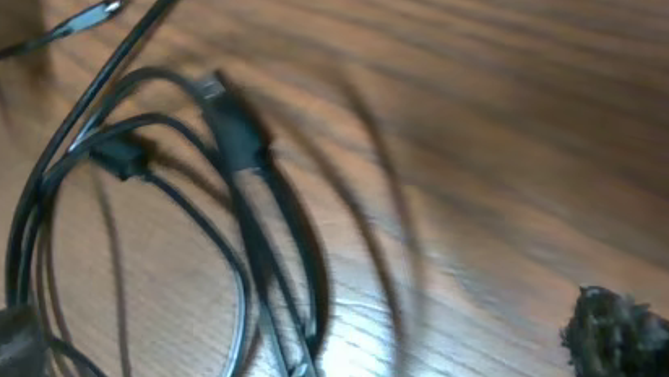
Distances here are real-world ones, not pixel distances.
The segment joining the point at 487,338 and the point at 145,311 has a length of five inches.
The segment joining the point at 15,69 and the point at 194,371 has a length of seven inches.
The segment joining the point at 57,59 and the point at 612,332 has a length of ten inches.
The point at 36,78 lies at roughly nine inches from the camera.
In camera coordinates, the point at 145,311 has a depth of eight inches.
Seen from the camera, the point at 57,59 lies at a depth of nine inches.
Depth-wise, the point at 15,69 exceeds the point at 612,332 by six inches.
Looking at the point at 194,371 and the point at 487,338, what sits nearer the lens is the point at 487,338.
